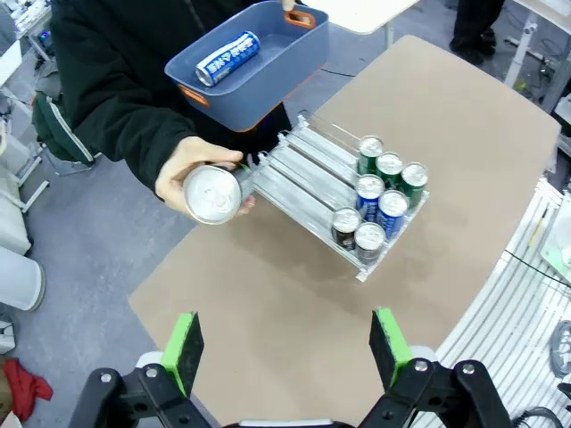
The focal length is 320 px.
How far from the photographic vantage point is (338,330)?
61.7 centimetres

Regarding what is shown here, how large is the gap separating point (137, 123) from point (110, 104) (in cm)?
11.2

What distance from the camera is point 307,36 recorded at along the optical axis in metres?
0.499

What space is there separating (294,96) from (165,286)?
174.9cm

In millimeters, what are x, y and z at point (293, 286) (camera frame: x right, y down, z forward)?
(15, 150, 671)

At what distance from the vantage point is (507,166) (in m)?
0.676

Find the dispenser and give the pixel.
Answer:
(303, 170)

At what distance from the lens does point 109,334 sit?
1.626 m

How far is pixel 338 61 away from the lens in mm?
2153

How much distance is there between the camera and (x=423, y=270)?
2.065ft

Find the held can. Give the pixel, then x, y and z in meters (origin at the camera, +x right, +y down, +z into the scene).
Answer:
(212, 193), at (-0.066, -0.021, 0.283)

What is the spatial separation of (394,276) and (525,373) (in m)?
0.477

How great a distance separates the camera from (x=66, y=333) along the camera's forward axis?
65.92 inches

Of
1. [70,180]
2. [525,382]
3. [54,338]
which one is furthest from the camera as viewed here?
[70,180]

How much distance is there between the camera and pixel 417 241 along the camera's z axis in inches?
25.80

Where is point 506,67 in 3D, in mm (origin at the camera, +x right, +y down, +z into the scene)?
(1695, -1146, 1862)

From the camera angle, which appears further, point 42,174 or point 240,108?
point 42,174

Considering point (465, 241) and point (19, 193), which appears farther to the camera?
point (19, 193)

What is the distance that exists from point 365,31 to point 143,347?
184.1cm
